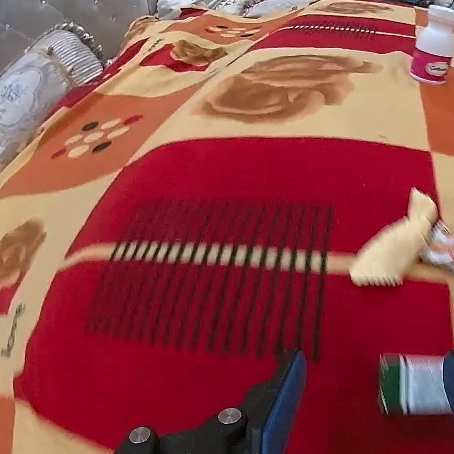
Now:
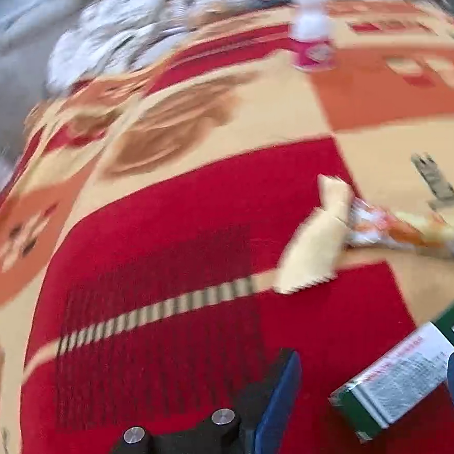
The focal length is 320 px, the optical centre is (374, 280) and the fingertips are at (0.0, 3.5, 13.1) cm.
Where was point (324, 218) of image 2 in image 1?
[408, 228]
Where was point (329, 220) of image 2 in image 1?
[412, 231]
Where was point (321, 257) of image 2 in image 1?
[395, 262]
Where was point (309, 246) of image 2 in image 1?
[388, 248]
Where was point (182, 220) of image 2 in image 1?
[273, 180]
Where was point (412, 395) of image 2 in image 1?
[436, 399]
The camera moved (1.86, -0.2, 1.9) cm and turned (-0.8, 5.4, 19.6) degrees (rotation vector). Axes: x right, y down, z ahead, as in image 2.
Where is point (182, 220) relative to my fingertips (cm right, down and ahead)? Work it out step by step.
Same point in image 1: (273, 180)
Lens distortion: too large to triangulate
Depth by eye ≈ 18.8 cm
Right of the camera ≈ -13.1 cm
Down from the camera ≈ -4.1 cm
From the fingertips = (right, down, depth) − fingertips = (-13.1, -4.1, 18.8) − (0.0, 3.5, 13.1) = (-13.1, -7.6, 5.7) cm
Between the fingers? no
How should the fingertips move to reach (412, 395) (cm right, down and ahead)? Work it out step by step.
Same point in image 1: (436, 399)
Lens distortion: too large to triangulate
Depth by eye ≈ 11.9 cm
Right of the camera ≈ 1.5 cm
Down from the camera ≈ 4.5 cm
From the fingertips = (right, down, depth) − fingertips = (1.5, 4.5, 11.9) − (0.0, 3.5, 13.1) = (1.5, 1.0, -1.2) cm
Between the fingers? yes
